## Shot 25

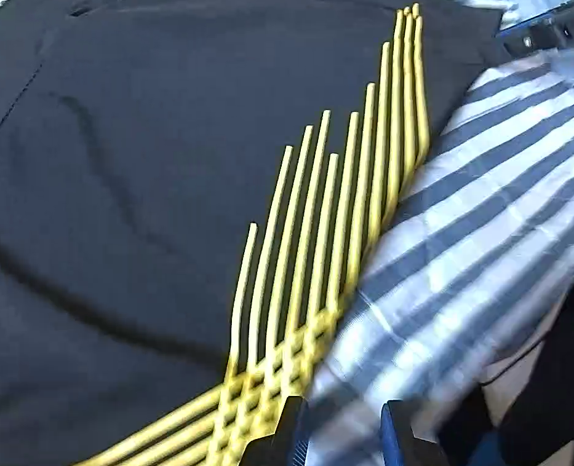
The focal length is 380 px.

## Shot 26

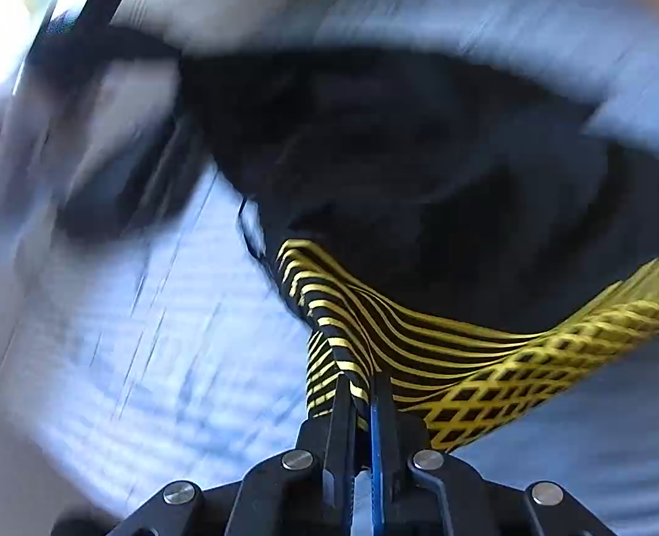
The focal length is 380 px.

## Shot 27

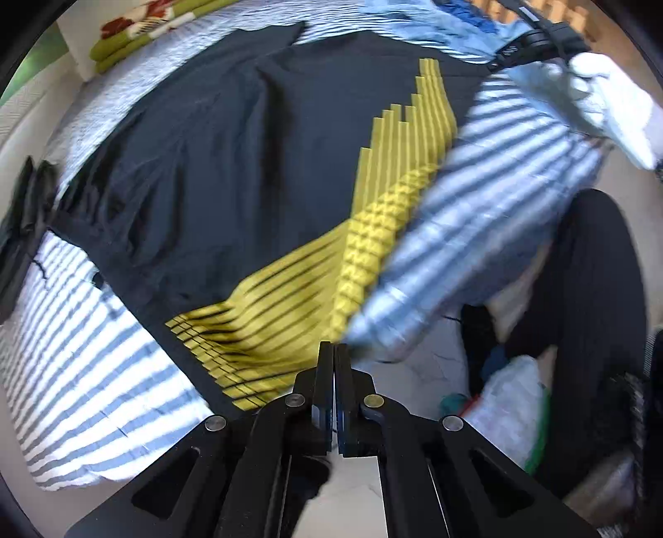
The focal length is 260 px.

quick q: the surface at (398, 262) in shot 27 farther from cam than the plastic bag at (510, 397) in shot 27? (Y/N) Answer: N
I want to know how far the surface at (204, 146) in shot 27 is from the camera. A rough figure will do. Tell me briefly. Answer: I'd say 0.20 m.
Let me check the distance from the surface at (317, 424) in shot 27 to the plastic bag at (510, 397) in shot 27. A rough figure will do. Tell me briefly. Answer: approx 0.26 m
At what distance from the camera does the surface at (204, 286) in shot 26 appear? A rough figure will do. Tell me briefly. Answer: About 0.41 m from the camera.
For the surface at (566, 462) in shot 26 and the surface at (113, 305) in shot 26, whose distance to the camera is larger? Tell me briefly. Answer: The surface at (113, 305) in shot 26 is the more distant one.
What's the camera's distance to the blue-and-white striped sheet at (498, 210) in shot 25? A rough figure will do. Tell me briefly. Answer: Somewhere near 0.20 m.
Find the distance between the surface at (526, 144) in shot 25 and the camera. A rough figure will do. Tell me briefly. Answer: That's 0.23 m.
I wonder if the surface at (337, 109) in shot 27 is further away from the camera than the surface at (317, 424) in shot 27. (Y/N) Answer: Y
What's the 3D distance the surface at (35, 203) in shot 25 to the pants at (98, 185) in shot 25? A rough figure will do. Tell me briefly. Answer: About 0.05 m apart.
